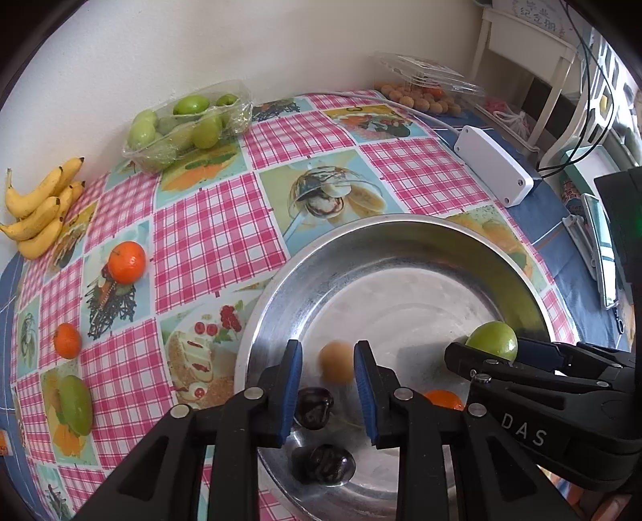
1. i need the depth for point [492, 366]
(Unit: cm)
9.5 cm
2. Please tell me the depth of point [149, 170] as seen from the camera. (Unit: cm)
23.7 cm
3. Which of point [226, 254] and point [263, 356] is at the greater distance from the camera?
point [226, 254]
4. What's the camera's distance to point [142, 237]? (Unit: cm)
20.7 cm
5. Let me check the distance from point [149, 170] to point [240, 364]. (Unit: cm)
28.7 cm
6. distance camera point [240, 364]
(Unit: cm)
12.9 cm
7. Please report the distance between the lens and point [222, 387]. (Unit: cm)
15.3 cm
